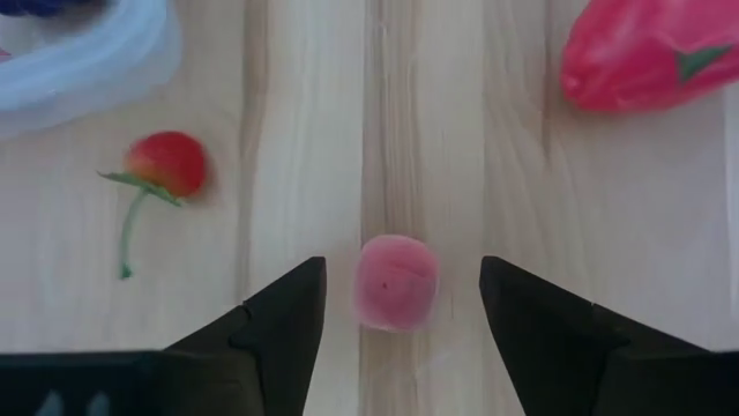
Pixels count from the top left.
1. Do you know how wide the small pink round fruit at 396,287 is?
(A) 27 mm (B) 54 mm (C) 13 mm (D) 109 mm
(A) 27 mm
2. From where this photo was taken, how far away is the small pink round fruit at 396,287?
(A) 62 mm (B) 117 mm (C) 218 mm (D) 409 mm
(B) 117 mm
